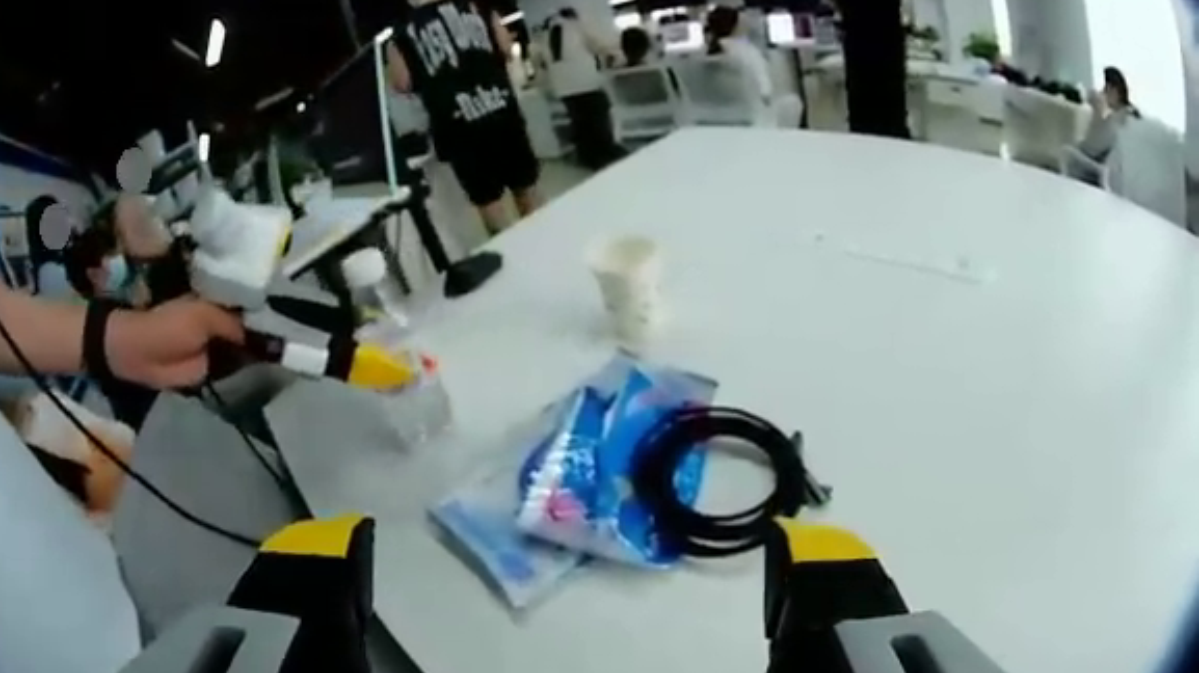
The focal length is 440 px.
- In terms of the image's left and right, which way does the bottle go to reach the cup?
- right
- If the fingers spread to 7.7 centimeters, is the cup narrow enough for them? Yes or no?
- yes
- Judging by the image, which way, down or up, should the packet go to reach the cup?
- up
